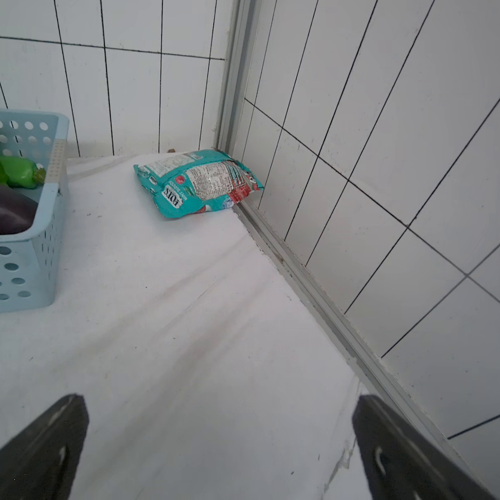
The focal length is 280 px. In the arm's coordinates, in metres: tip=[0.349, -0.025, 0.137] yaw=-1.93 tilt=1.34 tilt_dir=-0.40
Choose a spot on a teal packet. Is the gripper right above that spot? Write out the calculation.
Teal packet: pixel (200, 184)
Where the gripper would land: (192, 499)
Error right in the picture ≈ -0.019 m, after correcting for the viewing angle (in raw pixels, the point is right of the landing spot)
Error up in the picture ≈ 0.306 m
Picture right, in the arm's axes = (cos(yaw), sin(yaw)) = (cos(-1.93), sin(-1.93)) = (-0.352, -0.936)
Picture up, in the arm's axes = (-sin(yaw), cos(yaw)) = (0.936, -0.352)
Move = error right · picture right + error up · picture up = -0.019 · (-0.352, -0.936) + 0.306 · (0.936, -0.352) = (0.293, -0.090) m
Target = tip + move = (0.349, -0.025) + (0.293, -0.090) = (0.642, -0.115) m
Distance to move = √(0.293² + (-0.090)²) = 0.307 m
Lined up (within 0.02 m)? 0.307 ≥ 0.02, so no
